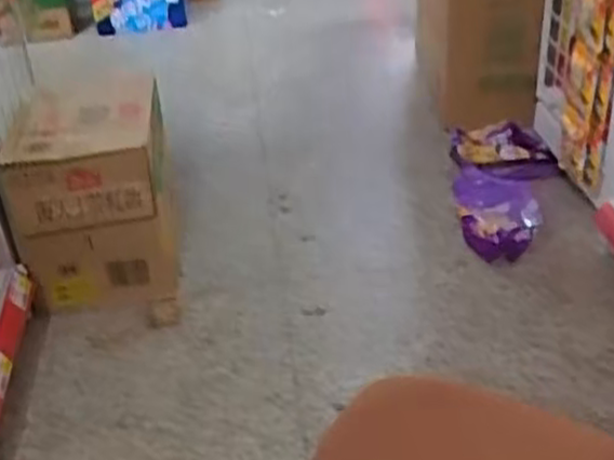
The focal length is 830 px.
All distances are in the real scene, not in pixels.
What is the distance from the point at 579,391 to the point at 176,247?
621mm

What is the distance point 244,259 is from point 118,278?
0.213 m

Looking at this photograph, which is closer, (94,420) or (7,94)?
(94,420)

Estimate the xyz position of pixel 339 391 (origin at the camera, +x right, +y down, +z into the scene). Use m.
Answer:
(0.044, 0.218, 1.123)

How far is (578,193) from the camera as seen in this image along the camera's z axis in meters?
1.365

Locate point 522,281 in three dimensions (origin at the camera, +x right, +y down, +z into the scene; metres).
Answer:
(0.323, 0.077, 1.253)

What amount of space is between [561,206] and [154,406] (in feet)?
2.351

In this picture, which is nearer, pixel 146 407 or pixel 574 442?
pixel 574 442

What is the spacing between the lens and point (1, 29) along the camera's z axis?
1.316 metres

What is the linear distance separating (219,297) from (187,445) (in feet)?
0.904

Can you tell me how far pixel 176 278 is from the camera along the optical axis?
4.217 ft

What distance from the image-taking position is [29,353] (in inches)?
47.30

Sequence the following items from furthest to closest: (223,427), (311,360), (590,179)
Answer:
(590,179)
(311,360)
(223,427)

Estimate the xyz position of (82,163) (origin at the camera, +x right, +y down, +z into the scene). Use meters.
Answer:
(-0.316, -0.094, 1.162)

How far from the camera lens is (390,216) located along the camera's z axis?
1407mm

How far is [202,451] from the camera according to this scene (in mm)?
1036

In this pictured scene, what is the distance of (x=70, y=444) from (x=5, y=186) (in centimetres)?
36.8

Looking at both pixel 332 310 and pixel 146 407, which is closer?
pixel 146 407

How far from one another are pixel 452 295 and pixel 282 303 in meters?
0.257

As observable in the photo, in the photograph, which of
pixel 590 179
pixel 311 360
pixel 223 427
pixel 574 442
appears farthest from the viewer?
pixel 590 179

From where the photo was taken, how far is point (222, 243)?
135.1 centimetres

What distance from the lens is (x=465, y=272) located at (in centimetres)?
129.1

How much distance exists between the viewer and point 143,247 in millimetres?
1232
